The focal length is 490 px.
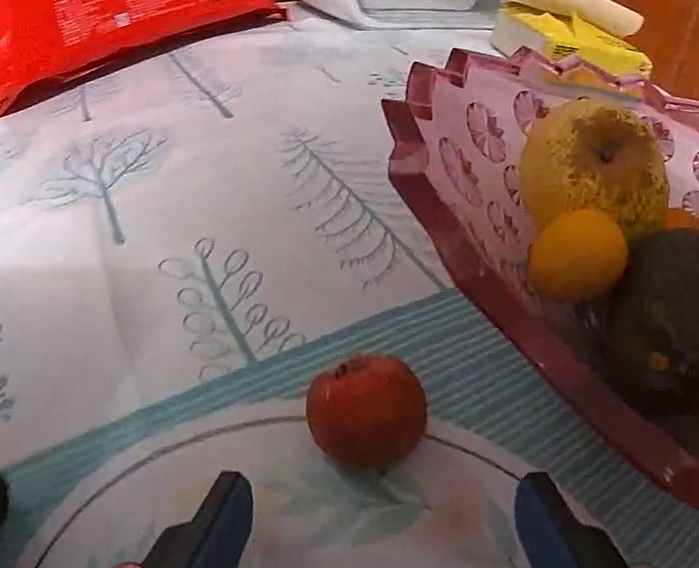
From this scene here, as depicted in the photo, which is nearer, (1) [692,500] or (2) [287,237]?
(1) [692,500]

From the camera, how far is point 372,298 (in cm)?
18.7

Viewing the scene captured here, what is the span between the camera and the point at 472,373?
16.5cm

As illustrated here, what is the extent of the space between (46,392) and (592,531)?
0.565 feet

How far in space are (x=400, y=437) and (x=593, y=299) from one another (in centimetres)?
9.2

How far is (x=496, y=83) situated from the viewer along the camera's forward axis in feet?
0.69

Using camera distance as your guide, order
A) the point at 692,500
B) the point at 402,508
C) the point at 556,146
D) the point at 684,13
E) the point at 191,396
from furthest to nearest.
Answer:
the point at 684,13 → the point at 556,146 → the point at 191,396 → the point at 402,508 → the point at 692,500

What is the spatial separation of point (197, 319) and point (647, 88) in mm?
275

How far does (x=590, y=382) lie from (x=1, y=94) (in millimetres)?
429

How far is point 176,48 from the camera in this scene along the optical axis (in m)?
0.40

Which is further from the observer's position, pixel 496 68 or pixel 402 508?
pixel 496 68

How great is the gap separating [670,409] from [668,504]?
0.135 feet

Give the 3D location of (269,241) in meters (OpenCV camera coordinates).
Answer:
(-0.034, -0.019, 0.208)

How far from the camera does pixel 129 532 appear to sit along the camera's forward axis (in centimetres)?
11.6

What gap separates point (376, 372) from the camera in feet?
0.41

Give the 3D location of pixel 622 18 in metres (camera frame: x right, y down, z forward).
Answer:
(0.263, -0.279, 0.379)

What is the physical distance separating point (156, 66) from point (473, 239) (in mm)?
369

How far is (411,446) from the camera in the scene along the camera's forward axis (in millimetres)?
124

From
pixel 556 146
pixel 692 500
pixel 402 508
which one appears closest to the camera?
pixel 692 500

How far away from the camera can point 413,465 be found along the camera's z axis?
139 millimetres

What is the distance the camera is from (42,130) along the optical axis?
28.7cm

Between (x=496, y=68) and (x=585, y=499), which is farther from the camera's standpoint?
(x=496, y=68)

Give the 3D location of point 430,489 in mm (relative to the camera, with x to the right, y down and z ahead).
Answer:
(24, 61, 133)
